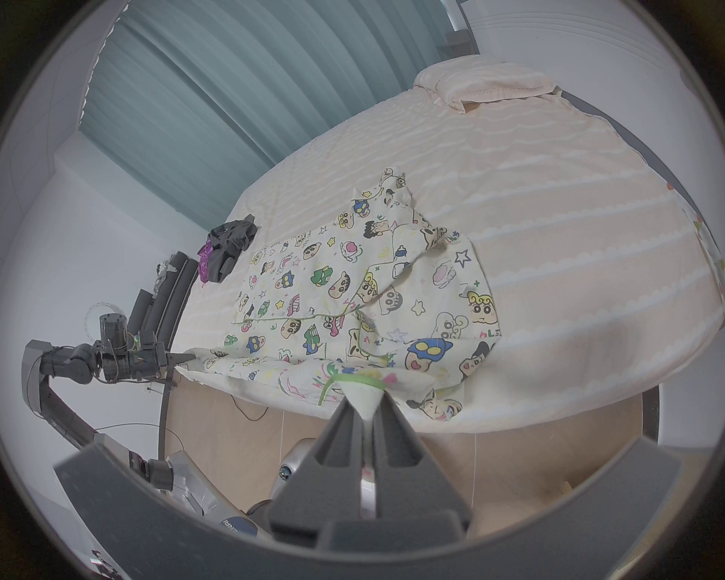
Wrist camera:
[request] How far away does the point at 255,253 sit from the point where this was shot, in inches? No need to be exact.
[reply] 23 inches
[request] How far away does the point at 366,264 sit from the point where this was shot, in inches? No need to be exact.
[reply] 13 inches
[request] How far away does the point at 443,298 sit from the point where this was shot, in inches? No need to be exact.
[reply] 9 inches
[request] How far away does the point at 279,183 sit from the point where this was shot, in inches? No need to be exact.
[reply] 36 inches
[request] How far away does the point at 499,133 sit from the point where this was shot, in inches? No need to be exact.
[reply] 13 inches
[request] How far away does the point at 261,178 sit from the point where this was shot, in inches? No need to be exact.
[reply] 50 inches
